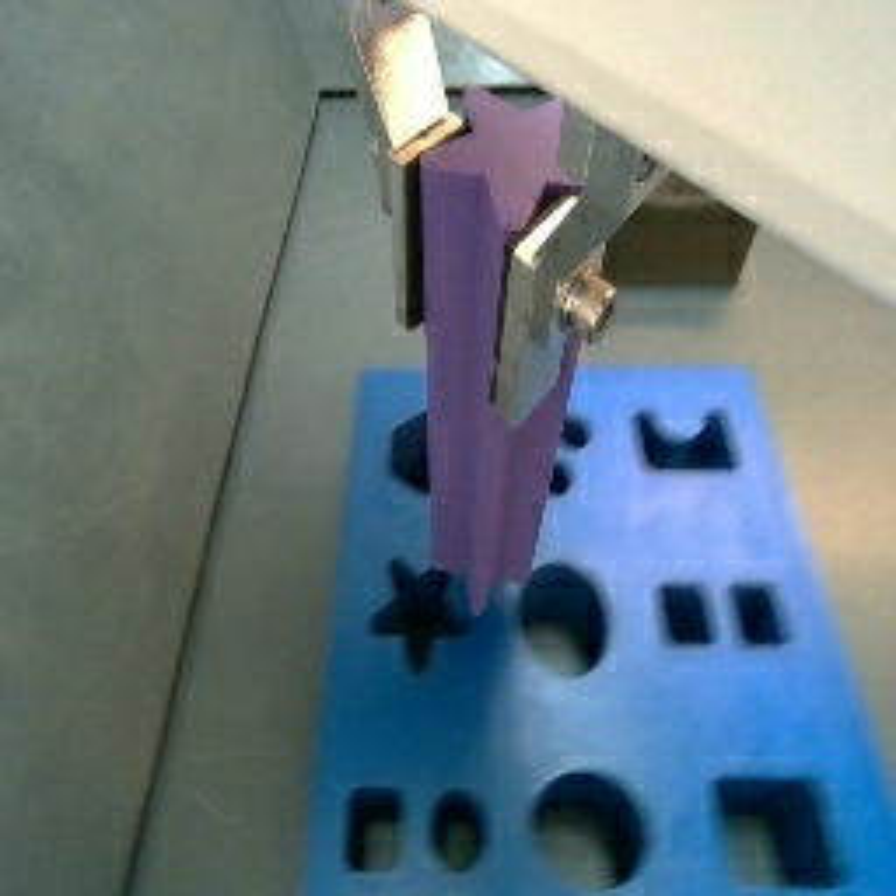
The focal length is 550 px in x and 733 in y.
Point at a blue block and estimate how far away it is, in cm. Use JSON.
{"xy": [691, 708], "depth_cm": 23.2}
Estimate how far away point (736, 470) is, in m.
0.288
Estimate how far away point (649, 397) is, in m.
0.313
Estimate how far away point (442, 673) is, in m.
0.243
